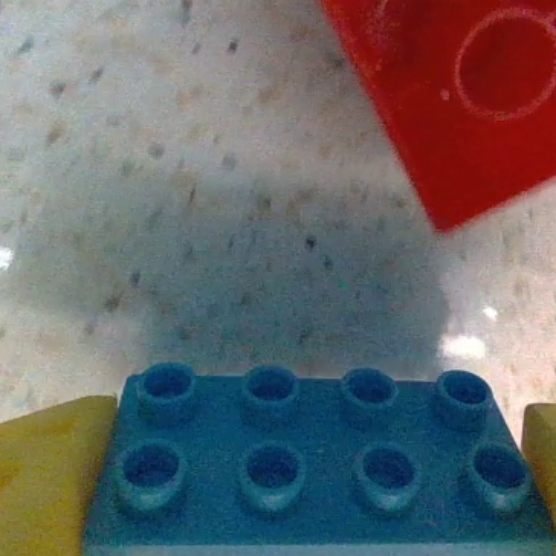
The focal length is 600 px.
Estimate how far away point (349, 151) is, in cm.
9.5
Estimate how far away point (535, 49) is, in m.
0.067
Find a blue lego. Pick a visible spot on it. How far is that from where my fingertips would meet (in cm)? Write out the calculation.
Where the fingertips would meet: pixel (322, 434), depth ~ 9.3 cm
Blue lego: pixel (261, 477), depth ~ 7.9 cm
Forward = object depth - fingertip depth = 7.9 - 9.3 = -1.4 cm
Right of the fingertips ~ -0.8 cm
Down from the fingertips ~ 0.0 cm
Straight-line distance = sqrt(forward**2 + right**2 + down**2) = sqrt((-1.4)**2 + (-0.8)**2 + 0.0**2) = 1.6 cm
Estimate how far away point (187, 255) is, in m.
0.101
